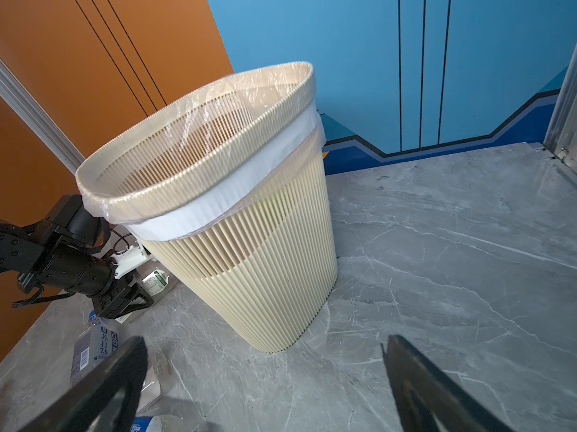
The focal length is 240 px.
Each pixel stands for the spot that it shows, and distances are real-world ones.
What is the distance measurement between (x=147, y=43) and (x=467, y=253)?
0.709 m

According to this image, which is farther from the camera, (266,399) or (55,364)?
(55,364)

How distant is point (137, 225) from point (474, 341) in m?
0.384

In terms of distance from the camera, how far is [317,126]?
0.255 metres

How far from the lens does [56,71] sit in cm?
55.3

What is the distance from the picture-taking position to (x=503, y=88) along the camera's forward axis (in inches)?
19.07

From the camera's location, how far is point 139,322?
46.6cm

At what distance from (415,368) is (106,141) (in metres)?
0.877

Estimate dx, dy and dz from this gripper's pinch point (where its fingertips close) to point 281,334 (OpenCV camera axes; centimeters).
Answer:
(-0.1, 10.1, 23.5)

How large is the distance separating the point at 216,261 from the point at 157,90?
1.780 ft

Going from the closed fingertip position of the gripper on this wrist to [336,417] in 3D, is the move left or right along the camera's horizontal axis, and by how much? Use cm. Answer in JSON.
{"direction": "right", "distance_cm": 6.4}

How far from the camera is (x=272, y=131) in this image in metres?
0.194

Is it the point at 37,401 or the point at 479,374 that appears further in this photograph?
the point at 37,401

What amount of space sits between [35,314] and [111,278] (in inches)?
18.63

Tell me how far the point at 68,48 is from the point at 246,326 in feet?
2.359

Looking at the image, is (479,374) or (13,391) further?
(13,391)

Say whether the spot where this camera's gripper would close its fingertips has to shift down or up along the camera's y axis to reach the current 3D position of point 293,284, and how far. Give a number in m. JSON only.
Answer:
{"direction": "down", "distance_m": 0.032}

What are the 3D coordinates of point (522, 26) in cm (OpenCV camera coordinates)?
(37.5, -28.8, 42.5)

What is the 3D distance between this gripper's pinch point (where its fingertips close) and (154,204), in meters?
0.116

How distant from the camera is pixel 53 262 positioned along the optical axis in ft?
1.032

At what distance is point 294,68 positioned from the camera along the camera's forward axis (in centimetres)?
27.6

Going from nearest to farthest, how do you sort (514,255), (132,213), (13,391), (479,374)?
(132,213)
(479,374)
(514,255)
(13,391)

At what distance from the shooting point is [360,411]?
292mm

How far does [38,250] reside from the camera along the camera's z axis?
30.0cm

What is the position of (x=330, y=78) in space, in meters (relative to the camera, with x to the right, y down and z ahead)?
(0.083, -0.267, 0.504)

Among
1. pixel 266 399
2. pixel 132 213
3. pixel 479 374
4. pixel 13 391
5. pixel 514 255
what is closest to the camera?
pixel 132 213

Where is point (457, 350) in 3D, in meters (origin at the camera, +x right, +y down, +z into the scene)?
(0.196, 0.148, 0.311)
